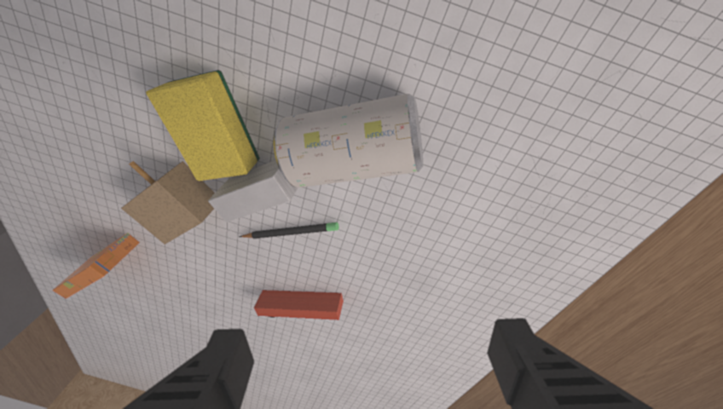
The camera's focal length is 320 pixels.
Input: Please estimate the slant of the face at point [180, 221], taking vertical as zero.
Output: About 90°.
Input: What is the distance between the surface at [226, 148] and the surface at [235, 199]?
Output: About 2.1 inches.
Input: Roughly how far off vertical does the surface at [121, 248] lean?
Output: About 0°.
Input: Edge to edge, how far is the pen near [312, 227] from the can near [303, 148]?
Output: About 3.1 inches.
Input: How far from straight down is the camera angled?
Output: About 36°.
